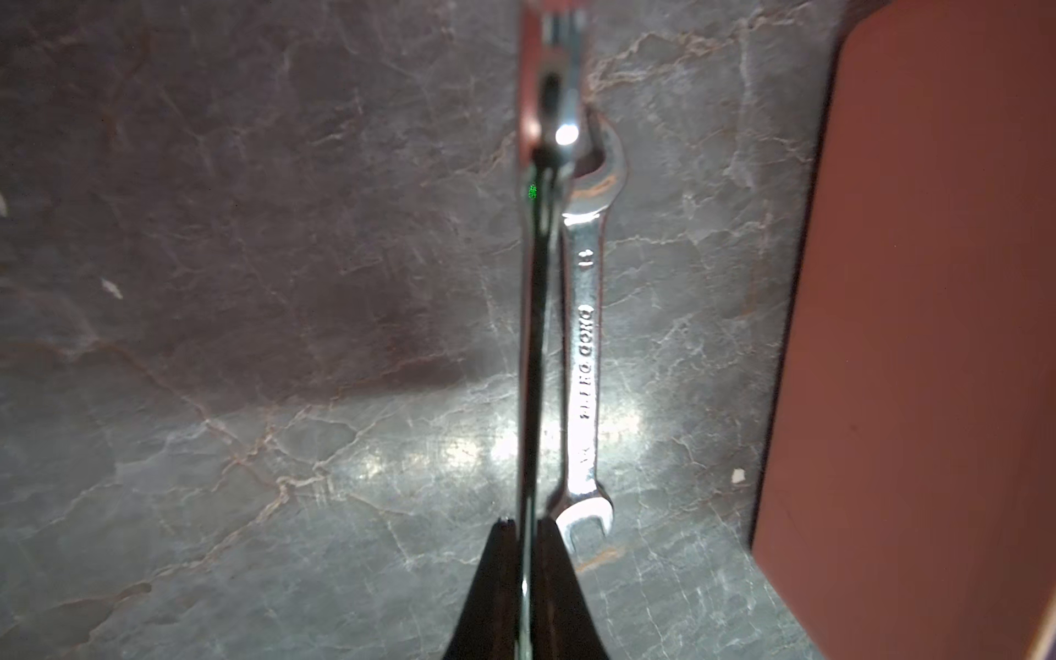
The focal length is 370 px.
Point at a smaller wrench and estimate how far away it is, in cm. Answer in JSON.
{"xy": [581, 500], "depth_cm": 14.8}
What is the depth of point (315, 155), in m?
0.105
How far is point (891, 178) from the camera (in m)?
0.102
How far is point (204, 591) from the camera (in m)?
0.129
